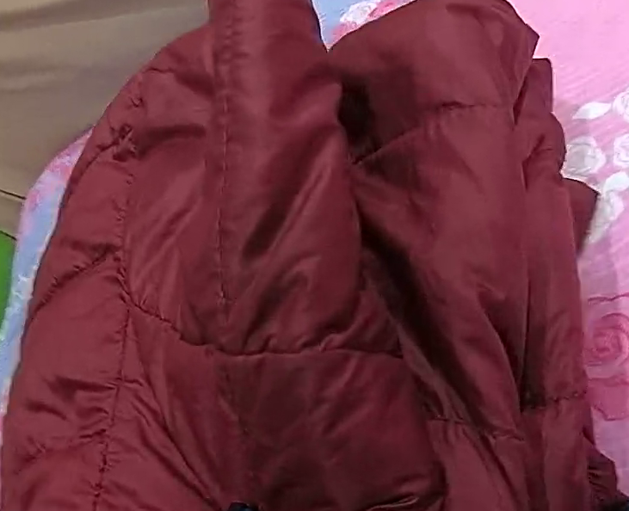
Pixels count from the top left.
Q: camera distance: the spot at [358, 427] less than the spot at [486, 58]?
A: Yes.
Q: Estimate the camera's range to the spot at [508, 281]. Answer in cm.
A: 10.3 centimeters.
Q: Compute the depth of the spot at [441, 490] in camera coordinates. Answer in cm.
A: 9.4 centimeters.
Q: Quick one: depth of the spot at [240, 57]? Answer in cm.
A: 12.3 centimeters.
